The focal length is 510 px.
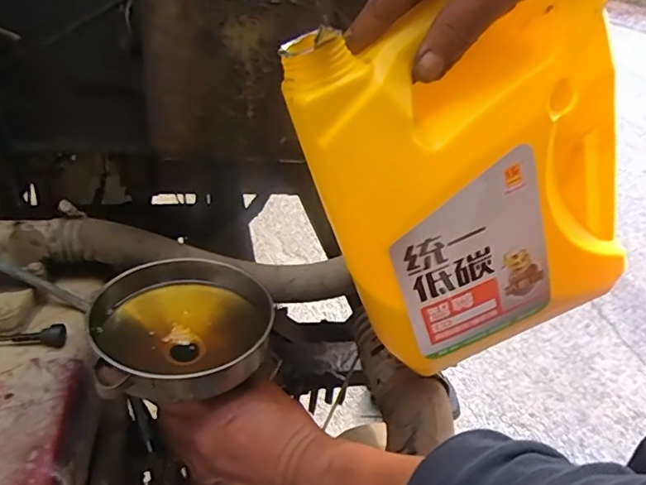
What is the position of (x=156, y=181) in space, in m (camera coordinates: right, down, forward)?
(-0.355, -0.130, 1.070)

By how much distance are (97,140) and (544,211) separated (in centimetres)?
40.3

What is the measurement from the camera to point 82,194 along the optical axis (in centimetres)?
112.1

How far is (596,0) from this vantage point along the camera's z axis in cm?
32.6

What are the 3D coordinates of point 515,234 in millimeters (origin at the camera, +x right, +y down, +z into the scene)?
(135, -6, 373)

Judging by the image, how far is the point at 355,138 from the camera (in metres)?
0.323

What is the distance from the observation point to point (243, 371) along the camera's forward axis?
0.363 metres

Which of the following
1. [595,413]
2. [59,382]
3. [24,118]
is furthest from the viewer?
[595,413]

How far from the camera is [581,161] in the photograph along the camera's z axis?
37.3cm

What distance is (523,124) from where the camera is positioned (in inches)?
13.22

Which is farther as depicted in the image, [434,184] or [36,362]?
[36,362]

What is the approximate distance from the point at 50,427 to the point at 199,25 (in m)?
0.320

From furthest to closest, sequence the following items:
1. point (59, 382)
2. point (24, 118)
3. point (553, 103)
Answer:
point (24, 118)
point (59, 382)
point (553, 103)

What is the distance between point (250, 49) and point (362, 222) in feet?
0.613

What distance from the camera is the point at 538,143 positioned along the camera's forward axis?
34.5 centimetres

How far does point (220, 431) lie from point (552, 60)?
1.084 feet

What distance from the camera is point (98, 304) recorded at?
0.387 m

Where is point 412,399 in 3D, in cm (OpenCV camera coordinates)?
(7.7, 13.6, 45.3)

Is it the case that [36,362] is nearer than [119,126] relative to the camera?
Yes

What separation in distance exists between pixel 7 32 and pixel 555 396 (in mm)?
1529

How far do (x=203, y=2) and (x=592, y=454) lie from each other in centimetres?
143.2

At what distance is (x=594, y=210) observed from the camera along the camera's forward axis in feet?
1.311

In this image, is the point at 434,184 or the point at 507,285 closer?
the point at 434,184
